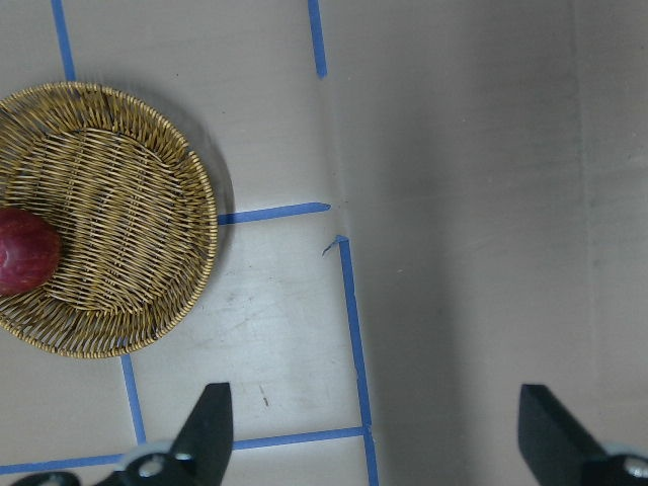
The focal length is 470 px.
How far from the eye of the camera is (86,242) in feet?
1.509

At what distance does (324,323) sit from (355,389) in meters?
0.076

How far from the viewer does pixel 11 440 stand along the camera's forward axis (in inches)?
19.31

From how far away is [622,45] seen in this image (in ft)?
1.428

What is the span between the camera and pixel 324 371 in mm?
476

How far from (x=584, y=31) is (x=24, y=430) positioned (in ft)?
2.248

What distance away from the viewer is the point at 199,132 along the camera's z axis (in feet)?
1.476

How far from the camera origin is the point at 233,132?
1.475ft

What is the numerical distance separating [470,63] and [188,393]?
427mm

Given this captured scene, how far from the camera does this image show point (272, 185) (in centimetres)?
45.5

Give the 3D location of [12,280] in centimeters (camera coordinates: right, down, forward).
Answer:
(-27.1, 3.3, 40.0)

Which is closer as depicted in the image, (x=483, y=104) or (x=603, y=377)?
(x=483, y=104)

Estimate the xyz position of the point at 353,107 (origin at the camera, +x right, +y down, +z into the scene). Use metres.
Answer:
(0.024, -0.128, 0.445)

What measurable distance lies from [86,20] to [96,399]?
1.228 ft

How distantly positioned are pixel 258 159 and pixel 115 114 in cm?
13.6

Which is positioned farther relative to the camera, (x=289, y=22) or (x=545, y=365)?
(x=545, y=365)

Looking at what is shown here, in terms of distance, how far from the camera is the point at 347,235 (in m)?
0.460

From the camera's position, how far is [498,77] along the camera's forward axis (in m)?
0.440

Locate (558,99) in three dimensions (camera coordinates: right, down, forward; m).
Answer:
(0.217, -0.135, 0.442)

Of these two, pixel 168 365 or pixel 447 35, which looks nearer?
pixel 447 35

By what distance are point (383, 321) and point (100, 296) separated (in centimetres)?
28.3
